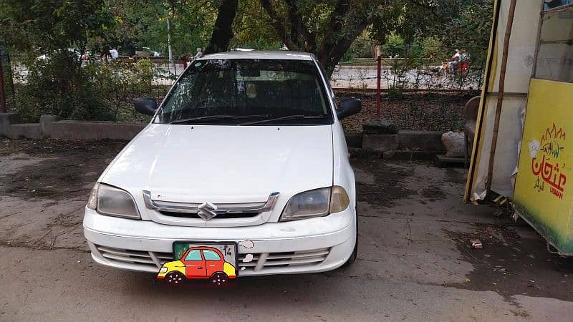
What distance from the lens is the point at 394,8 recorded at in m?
6.70

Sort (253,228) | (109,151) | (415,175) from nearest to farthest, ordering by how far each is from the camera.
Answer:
(253,228)
(415,175)
(109,151)

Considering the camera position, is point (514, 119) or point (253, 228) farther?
point (514, 119)

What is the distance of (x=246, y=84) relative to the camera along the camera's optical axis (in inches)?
167

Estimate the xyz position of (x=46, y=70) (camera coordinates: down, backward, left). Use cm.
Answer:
(-157, -799, 416)

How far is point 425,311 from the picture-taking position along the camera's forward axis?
305 cm

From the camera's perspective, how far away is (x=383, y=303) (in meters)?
3.15

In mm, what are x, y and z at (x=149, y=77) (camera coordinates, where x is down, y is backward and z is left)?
(-1502, -8289, 2469)

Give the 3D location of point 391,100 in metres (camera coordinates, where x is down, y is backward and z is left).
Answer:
(-1.12, -8.51, -1.94)

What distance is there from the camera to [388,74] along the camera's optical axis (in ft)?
26.7

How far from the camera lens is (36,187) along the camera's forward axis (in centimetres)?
562

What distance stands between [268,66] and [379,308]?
2448 millimetres

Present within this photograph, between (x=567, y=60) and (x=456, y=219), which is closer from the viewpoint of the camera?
(x=567, y=60)

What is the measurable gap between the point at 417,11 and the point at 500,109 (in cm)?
300

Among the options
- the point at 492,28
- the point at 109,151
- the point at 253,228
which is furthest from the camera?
the point at 109,151

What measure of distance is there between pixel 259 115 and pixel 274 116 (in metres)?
0.13

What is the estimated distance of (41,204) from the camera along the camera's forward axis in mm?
5039

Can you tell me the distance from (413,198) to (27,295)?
3846 mm

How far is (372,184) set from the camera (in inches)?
223

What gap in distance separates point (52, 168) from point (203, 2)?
3.54 meters

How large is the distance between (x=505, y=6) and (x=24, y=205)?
5204 millimetres

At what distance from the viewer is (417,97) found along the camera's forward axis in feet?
26.2

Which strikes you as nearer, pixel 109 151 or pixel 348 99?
pixel 348 99
